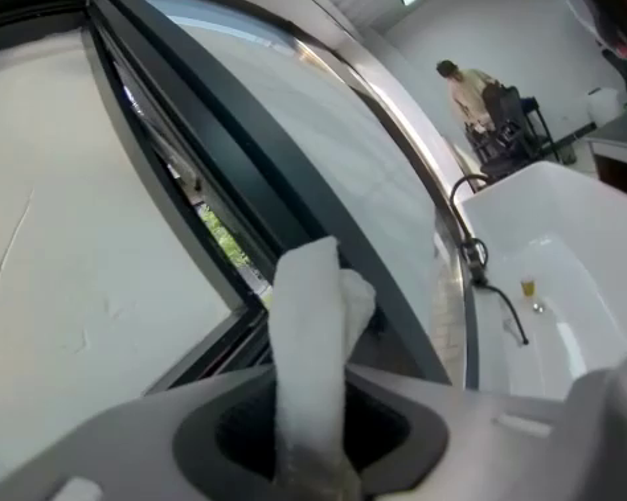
the depth at the cloth located at (312, 341)? [inches] Reply in plain English. -> Close to 3.7 in.
Which is closer to where the photo was taken from, the surface at (237, 136) or the surface at (302, 358)? Reply in plain English. -> It's the surface at (302, 358).
How much farther away does the surface at (156, 294) sit than the surface at (289, 319)? [inches] Reply in plain English. -> The surface at (156, 294) is 3.1 in farther back.
How far off is the surface at (291, 422) from the cloth located at (312, 341)? [inches] Reply in plain English. -> The distance is about 1.7 in.
What's the camera depth reading for the surface at (261, 374)? [inches] Reply in plain English. -> Roughly 3.3 in.
Estimate how far from the lens the surface at (303, 327) is. [inches] Reply in plain English. -> The depth is 3.9 in.
Between the surface at (303, 327) and the surface at (289, 319), how far is it? [inches] Reply in plain English. -> My estimate is 0.4 in.
